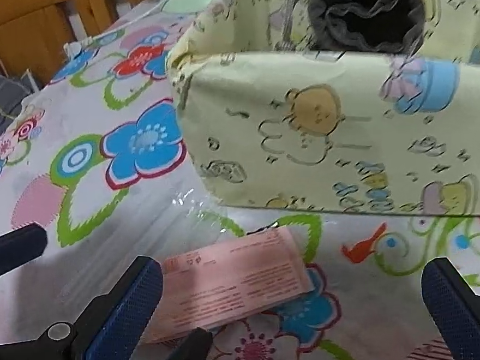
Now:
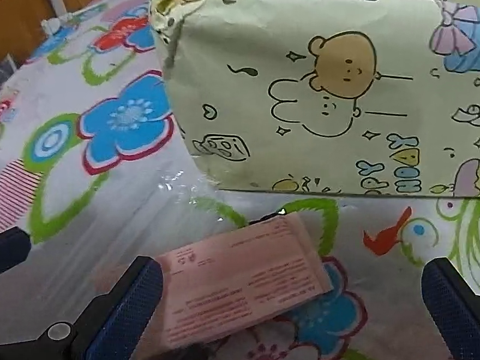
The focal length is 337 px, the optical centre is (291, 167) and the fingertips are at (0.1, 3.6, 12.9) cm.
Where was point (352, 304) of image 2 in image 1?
[329, 303]
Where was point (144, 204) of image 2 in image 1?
[159, 216]
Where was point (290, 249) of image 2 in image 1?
[279, 255]
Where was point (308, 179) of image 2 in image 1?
[295, 198]
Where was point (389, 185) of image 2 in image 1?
[364, 204]
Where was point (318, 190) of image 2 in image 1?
[304, 207]
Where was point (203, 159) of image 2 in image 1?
[209, 180]
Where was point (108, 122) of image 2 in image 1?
[128, 144]
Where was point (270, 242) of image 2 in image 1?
[262, 249]
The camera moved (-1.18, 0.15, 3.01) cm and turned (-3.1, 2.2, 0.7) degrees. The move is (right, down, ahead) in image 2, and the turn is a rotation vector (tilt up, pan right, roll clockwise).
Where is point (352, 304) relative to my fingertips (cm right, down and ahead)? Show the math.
In image 1: (329, 303)
Lens distortion: significant, but it mostly cancels in the depth
Without the rotation = (329, 303) rotated by (3.1, -2.2, -0.7) degrees = (317, 281)
Parallax in x = 317 - 352 = -35 px
Pixels from centre = 317 - 291 = 26 px
Depth = (focal length * move right - pixels from centre * move ahead) / parallax = (337 * (-1.18) - 26 * 3.01) / (-35) = (-397.66 - 78.26) / (-35) = -475.92 / (-35) = 13.6 cm
Right of the camera: about 2.7 cm
Down from the camera: about 6.0 cm
From the fingertips = (right, down, depth) - fingertips = (2.7, 6.0, 13.6) - (0.1, 3.6, 12.9) = (2.6, 2.4, 0.7) cm
Between the fingers? no
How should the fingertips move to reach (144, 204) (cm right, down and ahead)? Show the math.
In image 1: (159, 216)
Lens distortion: too large to triangulate
Estimated depth: about 16.1 cm
Right of the camera: about -7.6 cm
Down from the camera: about 1.9 cm
From the fingertips = (right, down, depth) - fingertips = (-7.6, 1.9, 16.1) - (0.1, 3.6, 12.9) = (-7.7, -1.7, 3.2) cm
Between the fingers? no
